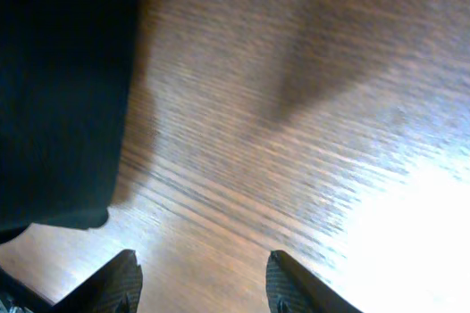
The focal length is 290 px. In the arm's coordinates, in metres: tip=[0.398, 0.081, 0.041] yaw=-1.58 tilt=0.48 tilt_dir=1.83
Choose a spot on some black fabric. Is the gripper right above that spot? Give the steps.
Black fabric: at (27, 61)
Where the gripper would land: (250, 185)
Gap right in the picture ≈ -0.076 m
Gap up in the picture ≈ 0.055 m
Picture right, in the arm's axes = (cos(yaw), sin(yaw)) = (cos(-1.58), sin(-1.58)) = (-0.009, -1.000)
Picture up, in the arm's axes = (-sin(yaw), cos(yaw)) = (1.000, -0.009)
Move = gap right × picture right + gap up × picture up = -0.076 × (-0.009, -1.000) + 0.055 × (1.000, -0.009) = (0.056, 0.076) m
New position = tip + move = (0.398, 0.081) + (0.056, 0.076) = (0.454, 0.157) m
Length of the move = √(0.056² + 0.076²) = 0.094 m
Lined up (within 0.02 m)? 0.094 ≥ 0.02, so no
